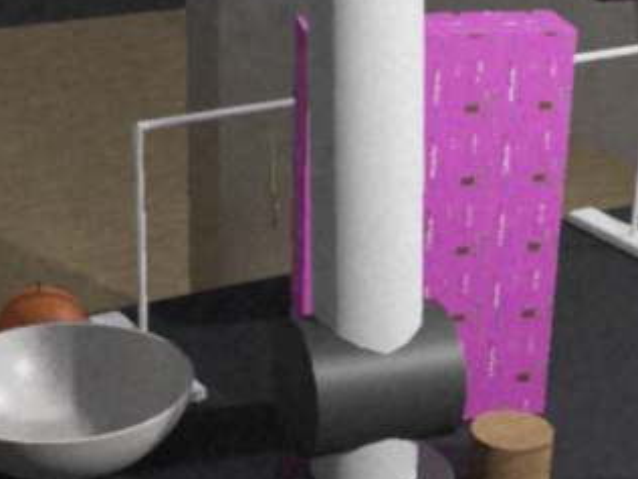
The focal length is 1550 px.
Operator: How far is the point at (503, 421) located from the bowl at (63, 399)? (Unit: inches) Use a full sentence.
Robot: The distance of the point at (503, 421) from the bowl at (63, 399) is about 13.1 inches.
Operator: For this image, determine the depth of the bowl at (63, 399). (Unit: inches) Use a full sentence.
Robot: The distance from the camera to the bowl at (63, 399) is 45.8 inches.
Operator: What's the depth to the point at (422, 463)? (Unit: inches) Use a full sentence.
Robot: In this image, the depth of the point at (422, 463) is roughly 41.0 inches.
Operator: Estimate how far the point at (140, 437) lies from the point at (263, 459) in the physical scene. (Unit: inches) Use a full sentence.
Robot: The distance from the point at (263, 459) to the point at (140, 437) is 4.4 inches.
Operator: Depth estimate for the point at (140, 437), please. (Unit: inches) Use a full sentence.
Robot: Looking through the camera, the point at (140, 437) is about 40.8 inches away.
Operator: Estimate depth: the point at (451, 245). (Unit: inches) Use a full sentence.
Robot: The range from the camera to the point at (451, 245) is 43.8 inches.
